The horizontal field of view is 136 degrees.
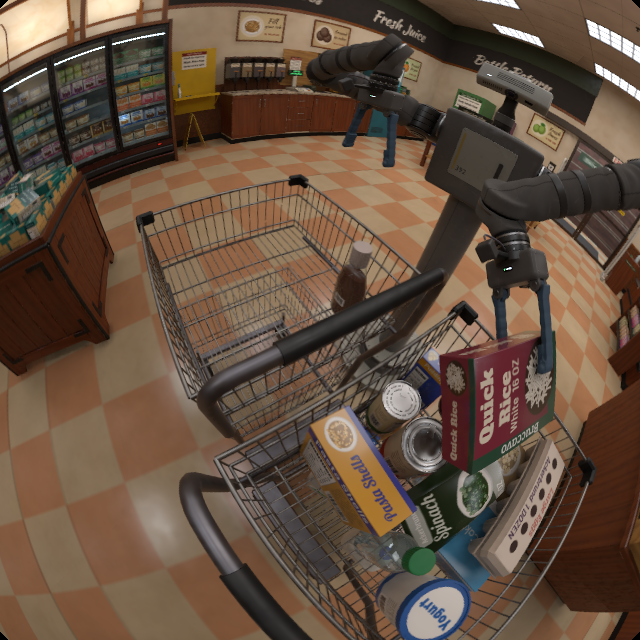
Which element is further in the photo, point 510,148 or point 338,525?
point 338,525

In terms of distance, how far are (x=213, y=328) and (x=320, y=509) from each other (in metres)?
1.142

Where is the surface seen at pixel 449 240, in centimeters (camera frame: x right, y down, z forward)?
(45.4, -27.9, 84.1)

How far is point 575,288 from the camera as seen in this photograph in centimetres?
264.7

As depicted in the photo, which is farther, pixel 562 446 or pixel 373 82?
pixel 562 446

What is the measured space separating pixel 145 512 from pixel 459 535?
1281 millimetres

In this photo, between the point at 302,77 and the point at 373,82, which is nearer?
the point at 373,82

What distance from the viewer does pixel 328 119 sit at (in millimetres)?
4121

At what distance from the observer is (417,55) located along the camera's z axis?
158.95 inches

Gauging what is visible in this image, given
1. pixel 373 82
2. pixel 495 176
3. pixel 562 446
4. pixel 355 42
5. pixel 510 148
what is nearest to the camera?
pixel 373 82

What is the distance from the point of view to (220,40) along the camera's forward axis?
237.8cm

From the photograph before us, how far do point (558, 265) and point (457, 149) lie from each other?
13.132 ft

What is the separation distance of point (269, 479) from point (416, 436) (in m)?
0.397

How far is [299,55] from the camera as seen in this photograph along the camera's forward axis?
3.188 metres

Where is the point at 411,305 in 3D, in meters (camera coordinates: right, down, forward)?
(0.400, -0.063, 1.129)

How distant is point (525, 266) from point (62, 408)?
2024mm

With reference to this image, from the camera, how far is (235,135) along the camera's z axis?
3.489m

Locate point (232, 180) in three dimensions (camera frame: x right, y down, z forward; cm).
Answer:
(-101.6, -161.9, 272.4)

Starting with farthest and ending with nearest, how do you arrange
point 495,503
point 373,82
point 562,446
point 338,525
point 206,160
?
point 206,160, point 562,446, point 338,525, point 373,82, point 495,503

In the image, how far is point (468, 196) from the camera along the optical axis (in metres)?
0.679

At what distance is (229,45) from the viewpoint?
252.7 centimetres

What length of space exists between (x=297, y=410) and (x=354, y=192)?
252.9 cm

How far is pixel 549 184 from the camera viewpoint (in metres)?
0.263
